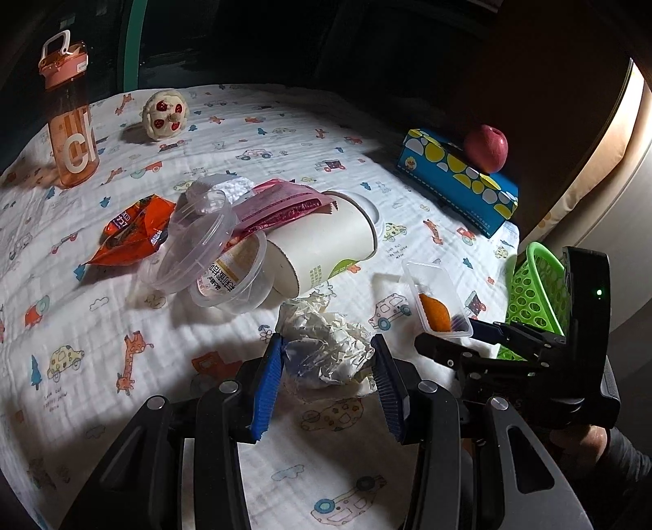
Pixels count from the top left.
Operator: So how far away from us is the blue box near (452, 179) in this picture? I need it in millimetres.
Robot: 353 mm.
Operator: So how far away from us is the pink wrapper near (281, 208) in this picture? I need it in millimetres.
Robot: 177 mm.
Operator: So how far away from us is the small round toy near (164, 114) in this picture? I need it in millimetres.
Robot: 258 mm.
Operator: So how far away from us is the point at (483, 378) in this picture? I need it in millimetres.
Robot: 115 mm.
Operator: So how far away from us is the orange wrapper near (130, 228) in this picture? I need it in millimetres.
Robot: 157 mm.
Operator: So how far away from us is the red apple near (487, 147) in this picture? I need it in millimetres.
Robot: 293 mm.
